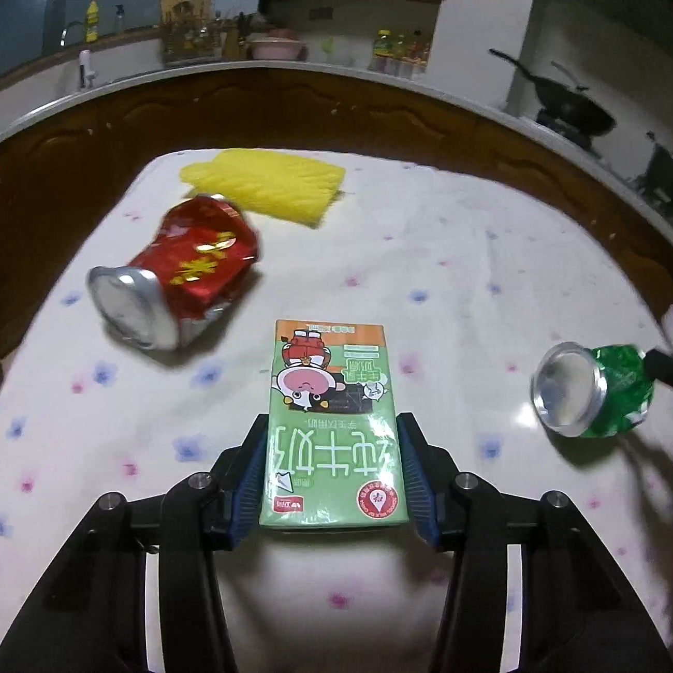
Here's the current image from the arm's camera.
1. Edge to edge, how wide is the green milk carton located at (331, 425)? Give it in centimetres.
Maybe 4.5 cm.
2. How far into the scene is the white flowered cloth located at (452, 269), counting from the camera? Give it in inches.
Around 9.4 in.
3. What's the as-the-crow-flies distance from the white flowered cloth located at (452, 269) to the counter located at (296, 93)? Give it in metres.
I get 1.171 m.
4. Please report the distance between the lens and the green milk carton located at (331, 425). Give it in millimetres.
About 108 mm.
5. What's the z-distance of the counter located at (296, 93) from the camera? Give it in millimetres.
Estimated at 958 mm.
